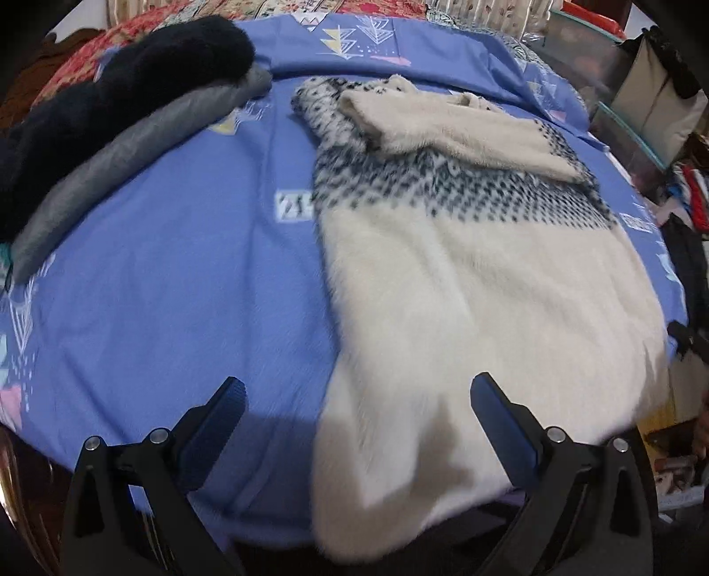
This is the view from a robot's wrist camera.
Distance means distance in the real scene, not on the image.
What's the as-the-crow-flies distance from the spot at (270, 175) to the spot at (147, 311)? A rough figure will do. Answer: 166mm
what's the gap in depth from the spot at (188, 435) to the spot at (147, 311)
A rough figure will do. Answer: I'd say 103mm.
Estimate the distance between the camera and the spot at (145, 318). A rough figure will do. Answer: Roughly 168mm.
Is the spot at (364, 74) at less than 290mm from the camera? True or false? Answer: false
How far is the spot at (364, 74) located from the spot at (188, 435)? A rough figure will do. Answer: Best guess: 595mm.
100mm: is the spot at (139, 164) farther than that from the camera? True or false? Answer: true
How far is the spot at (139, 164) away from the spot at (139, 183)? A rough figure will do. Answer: My estimate is 28mm.
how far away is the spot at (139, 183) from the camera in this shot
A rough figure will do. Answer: Roughly 237mm.
